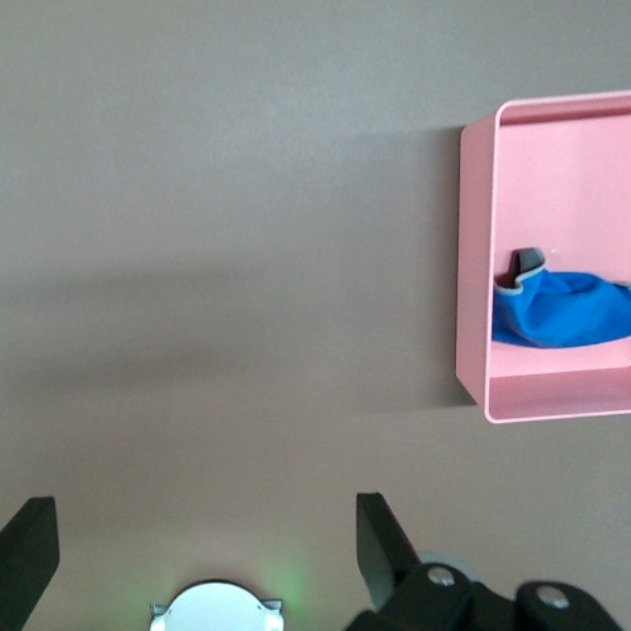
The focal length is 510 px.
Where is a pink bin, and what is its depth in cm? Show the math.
Location: (477, 262)
Endpoints: (557, 97), (557, 418)
Span in pixels = 418 - 97 = 321 px
True span: about 32.4 cm
Distance = focal length * true span / span in pixels = 510 * 32.4 / 321 = 51.5 cm
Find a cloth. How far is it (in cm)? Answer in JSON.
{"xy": [567, 309], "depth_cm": 55.4}
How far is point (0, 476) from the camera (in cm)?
67.2
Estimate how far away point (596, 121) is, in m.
0.556
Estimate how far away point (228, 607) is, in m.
0.675
